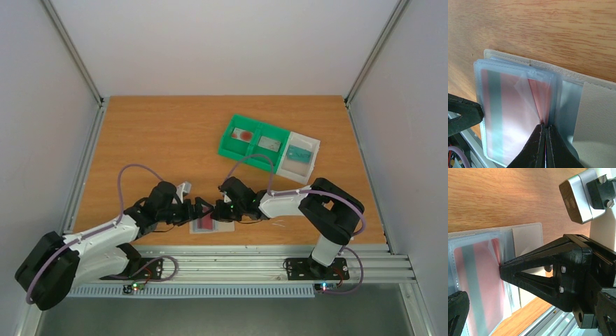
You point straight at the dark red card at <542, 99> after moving 0.2 centimetres left and 2.6 centimetres up.
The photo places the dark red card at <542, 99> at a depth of 8.5 centimetres.
